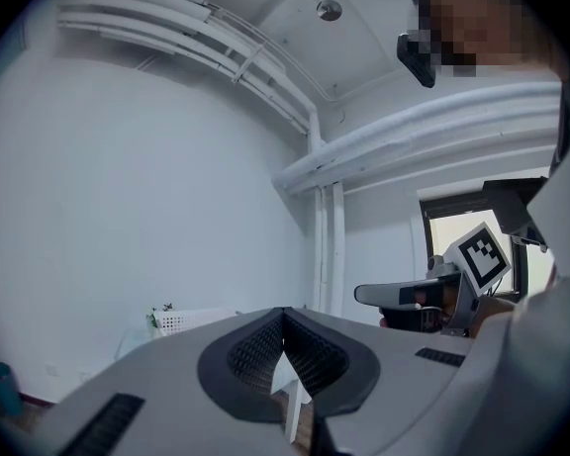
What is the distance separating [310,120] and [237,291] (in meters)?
1.666

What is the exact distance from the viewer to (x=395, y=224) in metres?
1.051

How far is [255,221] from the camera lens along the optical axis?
1.243 m

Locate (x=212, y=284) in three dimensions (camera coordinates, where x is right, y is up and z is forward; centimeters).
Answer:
(-48.9, -37.8, 90.2)

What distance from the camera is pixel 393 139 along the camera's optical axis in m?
0.813

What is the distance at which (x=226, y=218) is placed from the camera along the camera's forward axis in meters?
1.056

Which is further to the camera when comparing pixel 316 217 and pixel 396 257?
pixel 316 217

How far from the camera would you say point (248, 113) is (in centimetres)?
137.3

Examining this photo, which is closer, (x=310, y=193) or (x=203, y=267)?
(x=203, y=267)

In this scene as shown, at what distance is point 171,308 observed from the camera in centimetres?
61.7

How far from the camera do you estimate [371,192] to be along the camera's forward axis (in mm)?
1255

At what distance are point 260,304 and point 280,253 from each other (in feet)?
1.590

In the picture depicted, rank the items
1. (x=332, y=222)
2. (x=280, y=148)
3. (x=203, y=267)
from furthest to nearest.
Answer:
(x=280, y=148) > (x=332, y=222) > (x=203, y=267)

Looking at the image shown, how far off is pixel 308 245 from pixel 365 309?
85.9 cm

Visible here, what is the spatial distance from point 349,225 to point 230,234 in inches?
41.42

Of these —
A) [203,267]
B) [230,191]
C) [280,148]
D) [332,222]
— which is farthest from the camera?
[280,148]

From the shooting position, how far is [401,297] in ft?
0.430

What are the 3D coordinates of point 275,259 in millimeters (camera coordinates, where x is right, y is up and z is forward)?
(-85, -287, 1323)

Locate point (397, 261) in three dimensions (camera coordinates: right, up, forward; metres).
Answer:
(0.862, -0.249, 0.976)

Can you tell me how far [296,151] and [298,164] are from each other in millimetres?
756

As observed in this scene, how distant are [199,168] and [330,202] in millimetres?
1127

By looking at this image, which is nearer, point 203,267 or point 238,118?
point 203,267

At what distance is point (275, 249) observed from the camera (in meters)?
1.342
